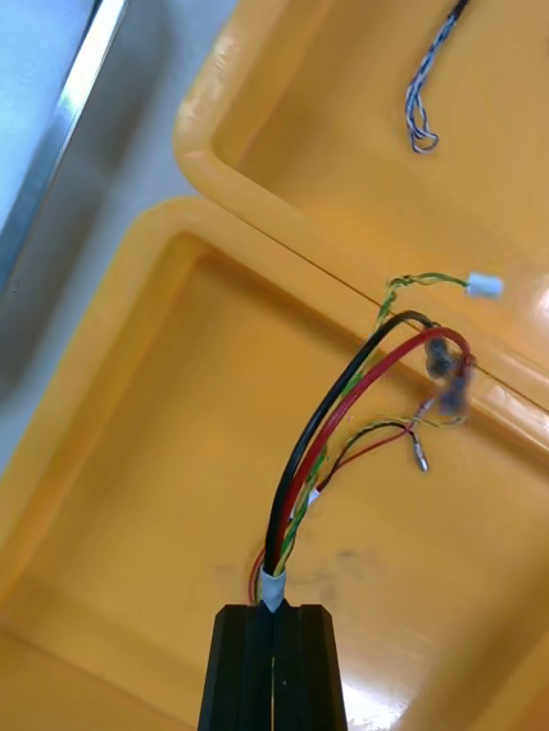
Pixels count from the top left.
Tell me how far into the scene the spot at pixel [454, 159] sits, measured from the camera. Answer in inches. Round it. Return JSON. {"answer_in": 10}
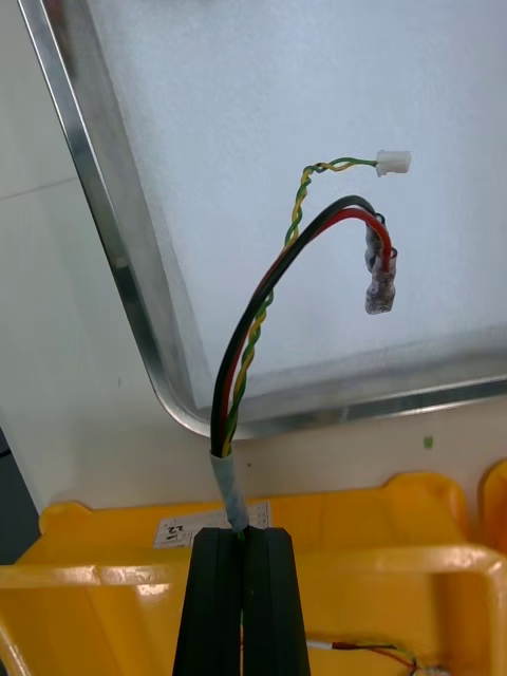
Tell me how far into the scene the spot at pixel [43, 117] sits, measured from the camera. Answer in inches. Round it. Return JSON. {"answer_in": 9}
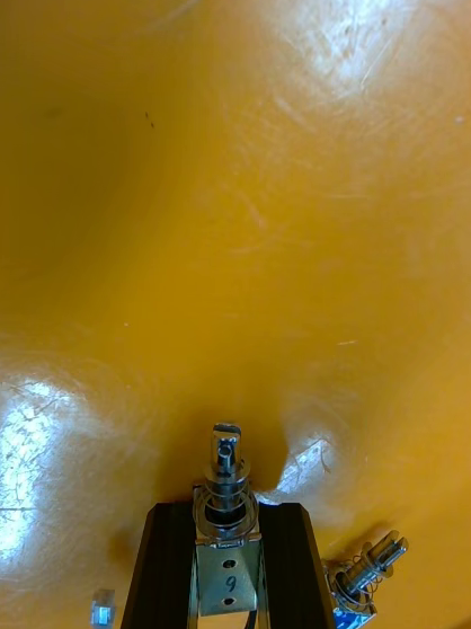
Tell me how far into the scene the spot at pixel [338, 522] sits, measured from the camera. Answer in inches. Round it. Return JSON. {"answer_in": 5}
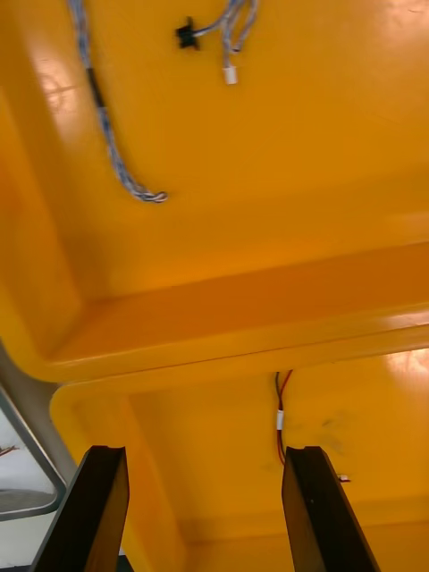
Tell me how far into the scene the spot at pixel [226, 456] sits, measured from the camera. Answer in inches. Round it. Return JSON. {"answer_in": 13}
